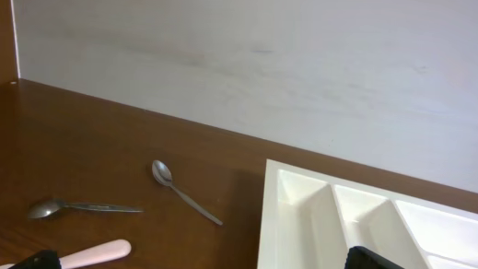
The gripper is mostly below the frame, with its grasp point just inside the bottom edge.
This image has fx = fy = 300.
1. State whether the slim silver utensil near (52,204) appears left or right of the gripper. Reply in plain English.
Looks like left.
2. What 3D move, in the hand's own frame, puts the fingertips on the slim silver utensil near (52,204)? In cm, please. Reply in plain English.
You'd move 17.5 cm left, 12.5 cm down and 21.1 cm forward.
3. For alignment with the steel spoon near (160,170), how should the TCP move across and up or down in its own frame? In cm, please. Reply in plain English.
Aligning the claw with the steel spoon near (160,170) in gripper coordinates takes 6.6 cm left and 13.9 cm down.
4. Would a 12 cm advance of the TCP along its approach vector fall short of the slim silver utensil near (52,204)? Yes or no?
yes
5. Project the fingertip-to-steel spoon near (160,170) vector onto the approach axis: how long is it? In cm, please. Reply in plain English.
Roughly 31.9 cm.
